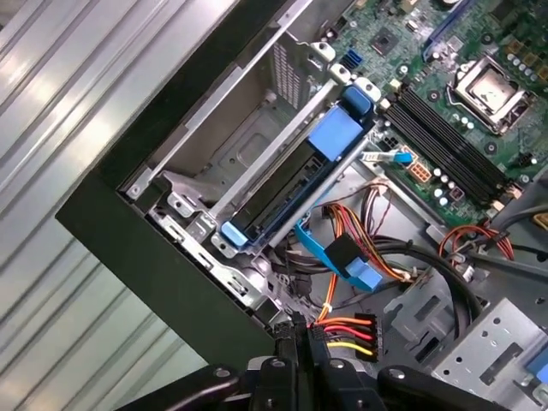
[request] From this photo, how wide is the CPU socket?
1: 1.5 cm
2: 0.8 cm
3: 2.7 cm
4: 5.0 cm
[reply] 4
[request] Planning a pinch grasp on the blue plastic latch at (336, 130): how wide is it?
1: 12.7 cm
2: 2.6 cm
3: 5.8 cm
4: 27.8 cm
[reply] 2
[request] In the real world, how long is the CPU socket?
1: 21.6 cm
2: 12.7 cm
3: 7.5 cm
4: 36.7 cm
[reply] 3
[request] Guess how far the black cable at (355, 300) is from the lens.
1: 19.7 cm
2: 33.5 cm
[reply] 2
